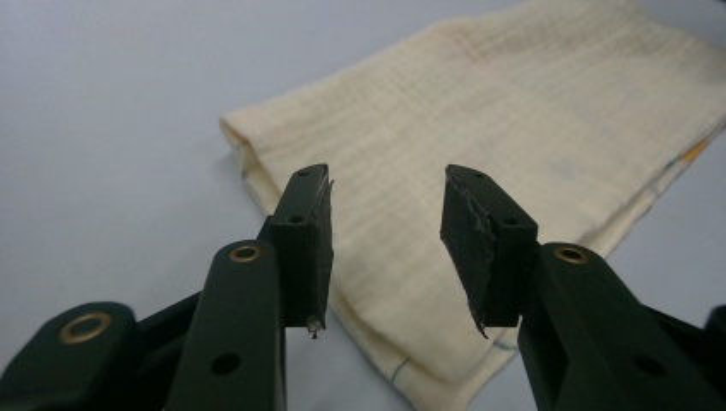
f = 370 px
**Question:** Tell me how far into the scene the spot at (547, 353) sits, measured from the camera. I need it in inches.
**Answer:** Somewhere near 2.6 inches.

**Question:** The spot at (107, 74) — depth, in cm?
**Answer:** 19.3 centimeters from the camera.

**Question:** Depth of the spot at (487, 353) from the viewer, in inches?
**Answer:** Around 5.2 inches.

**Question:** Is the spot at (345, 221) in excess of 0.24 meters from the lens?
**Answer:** No

